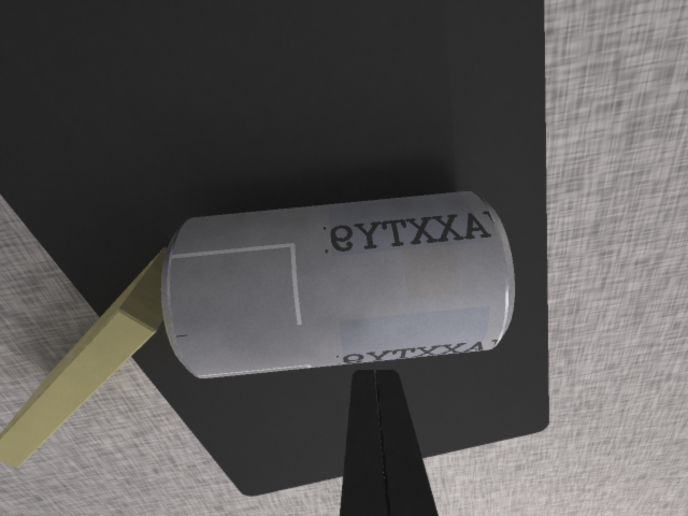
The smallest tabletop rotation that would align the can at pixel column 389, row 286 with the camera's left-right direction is 5 deg.
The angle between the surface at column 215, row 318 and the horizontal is 20 deg.
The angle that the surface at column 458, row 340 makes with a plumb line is 75 deg.
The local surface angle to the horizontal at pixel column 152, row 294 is 90 deg.
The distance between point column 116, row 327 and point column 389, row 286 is 4 inches.
